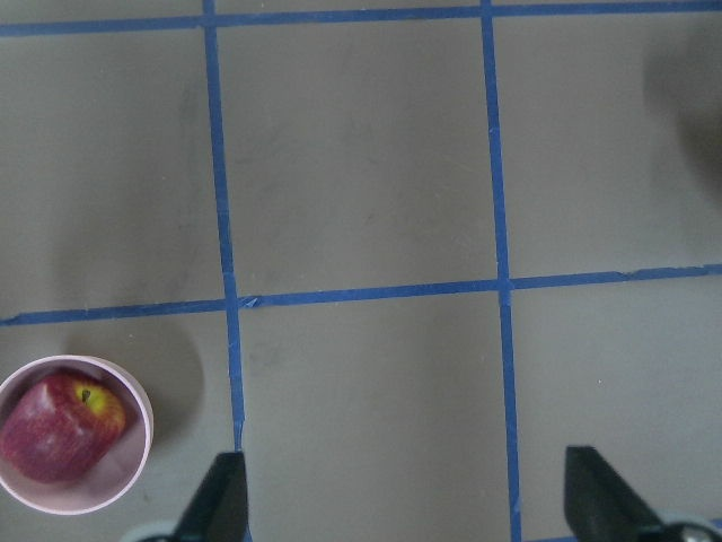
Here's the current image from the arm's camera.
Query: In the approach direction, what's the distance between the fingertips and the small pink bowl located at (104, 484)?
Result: 0.237 meters
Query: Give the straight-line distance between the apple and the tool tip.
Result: 0.309 meters
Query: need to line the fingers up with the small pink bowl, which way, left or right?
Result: left
